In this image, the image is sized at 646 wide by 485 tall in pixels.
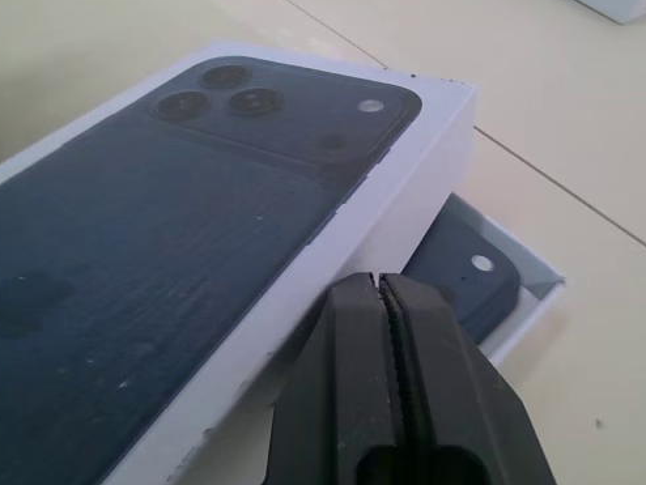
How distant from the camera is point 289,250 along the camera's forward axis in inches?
3.82

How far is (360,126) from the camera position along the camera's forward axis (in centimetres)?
13.1

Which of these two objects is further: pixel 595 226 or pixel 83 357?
pixel 595 226

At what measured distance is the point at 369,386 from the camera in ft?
0.20

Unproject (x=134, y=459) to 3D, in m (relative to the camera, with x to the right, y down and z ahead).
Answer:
(-0.026, 0.030, 0.070)

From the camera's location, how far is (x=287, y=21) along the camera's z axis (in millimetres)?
322

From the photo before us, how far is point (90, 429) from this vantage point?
0.241 ft

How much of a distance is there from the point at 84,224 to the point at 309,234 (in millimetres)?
49

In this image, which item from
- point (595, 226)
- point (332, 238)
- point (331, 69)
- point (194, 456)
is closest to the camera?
point (194, 456)

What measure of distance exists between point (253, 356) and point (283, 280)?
1.6cm

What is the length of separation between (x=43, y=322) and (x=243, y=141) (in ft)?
0.21

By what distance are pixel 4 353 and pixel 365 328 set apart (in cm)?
6.0

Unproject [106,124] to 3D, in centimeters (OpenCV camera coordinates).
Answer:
(-6.1, -3.3, 14.7)

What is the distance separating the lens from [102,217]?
0.11m

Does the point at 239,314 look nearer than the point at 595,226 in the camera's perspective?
Yes

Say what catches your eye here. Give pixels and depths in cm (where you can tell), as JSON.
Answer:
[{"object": "white box", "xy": [543, 290]}, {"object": "dark blue phone", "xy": [467, 276], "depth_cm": 15.0}]

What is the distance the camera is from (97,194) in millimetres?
118

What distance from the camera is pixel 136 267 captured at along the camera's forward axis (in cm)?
9.7
